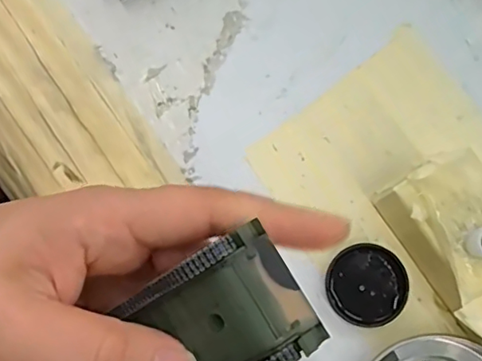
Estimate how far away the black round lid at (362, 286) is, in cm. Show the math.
Edge pixels: (324, 286), (409, 286)
Real size ≈ 3.8 cm
Size in the image = 409 − 324 = 85 px
Focal length ≈ 560 px
Depth = focal length × real size / size in the image = 560 × 3.8 / 85 = 25.0 cm
